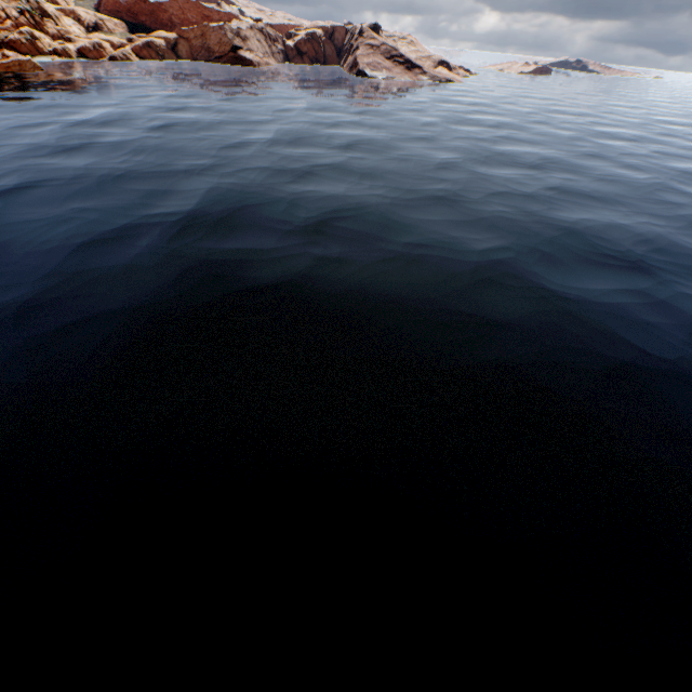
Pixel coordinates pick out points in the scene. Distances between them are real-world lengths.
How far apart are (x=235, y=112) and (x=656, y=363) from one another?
5140 centimetres

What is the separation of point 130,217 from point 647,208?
125 feet

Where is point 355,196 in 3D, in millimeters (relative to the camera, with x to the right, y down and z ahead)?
(679, -11057, 25547)

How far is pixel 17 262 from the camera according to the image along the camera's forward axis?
640 inches

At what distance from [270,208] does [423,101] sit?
58.4m

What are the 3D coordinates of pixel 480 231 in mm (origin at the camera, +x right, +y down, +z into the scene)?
(8730, -7397, 22438)

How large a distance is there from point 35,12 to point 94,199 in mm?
92481

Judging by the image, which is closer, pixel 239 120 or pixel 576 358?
pixel 576 358

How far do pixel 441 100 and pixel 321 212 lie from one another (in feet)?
204

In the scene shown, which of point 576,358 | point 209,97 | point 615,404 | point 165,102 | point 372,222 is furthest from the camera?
point 209,97

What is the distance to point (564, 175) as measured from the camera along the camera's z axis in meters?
33.6

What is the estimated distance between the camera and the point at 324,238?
20234mm

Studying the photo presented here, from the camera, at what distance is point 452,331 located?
14.7m

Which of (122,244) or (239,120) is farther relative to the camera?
(239,120)

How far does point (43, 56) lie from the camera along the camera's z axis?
230 feet

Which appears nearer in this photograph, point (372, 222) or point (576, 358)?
point (576, 358)

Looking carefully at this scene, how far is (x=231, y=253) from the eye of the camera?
1820cm

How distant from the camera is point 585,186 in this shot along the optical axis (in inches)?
1237

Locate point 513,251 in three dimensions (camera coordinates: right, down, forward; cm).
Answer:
(994, -563, 2059)

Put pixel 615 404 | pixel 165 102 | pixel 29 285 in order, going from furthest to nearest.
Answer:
pixel 165 102 > pixel 29 285 > pixel 615 404

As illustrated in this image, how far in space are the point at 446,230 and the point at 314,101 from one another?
48080mm

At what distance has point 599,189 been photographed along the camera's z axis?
102 ft

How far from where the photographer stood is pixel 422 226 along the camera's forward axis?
22.4 m
